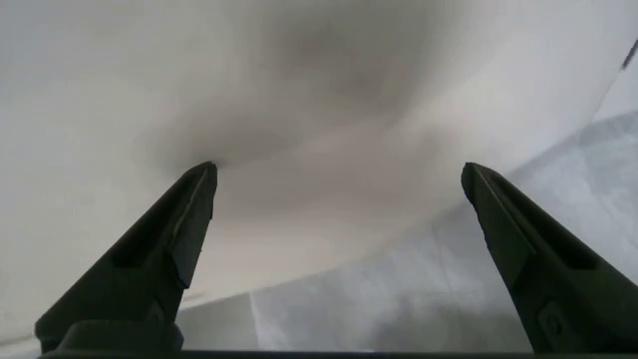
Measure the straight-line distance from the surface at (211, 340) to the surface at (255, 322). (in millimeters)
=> approximately 142 mm
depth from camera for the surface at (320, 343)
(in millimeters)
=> approximately 858 mm
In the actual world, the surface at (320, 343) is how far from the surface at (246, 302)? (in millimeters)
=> approximately 227 mm
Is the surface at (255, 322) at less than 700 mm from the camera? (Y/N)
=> N
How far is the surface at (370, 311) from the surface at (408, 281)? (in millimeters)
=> approximately 125 mm
